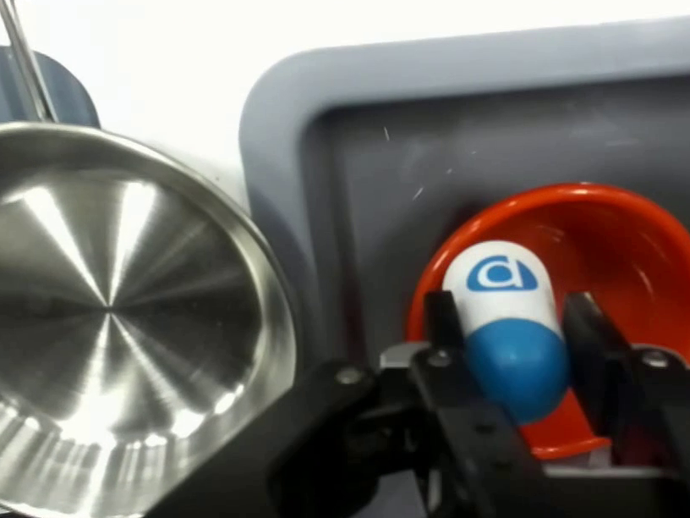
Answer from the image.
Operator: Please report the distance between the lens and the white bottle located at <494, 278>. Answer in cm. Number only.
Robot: 17
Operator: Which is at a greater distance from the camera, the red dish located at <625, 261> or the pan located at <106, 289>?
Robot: red dish
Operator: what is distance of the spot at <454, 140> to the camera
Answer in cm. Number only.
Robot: 24
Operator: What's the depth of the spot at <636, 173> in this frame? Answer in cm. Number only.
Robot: 25
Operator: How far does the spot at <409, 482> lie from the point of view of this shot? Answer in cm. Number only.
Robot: 24
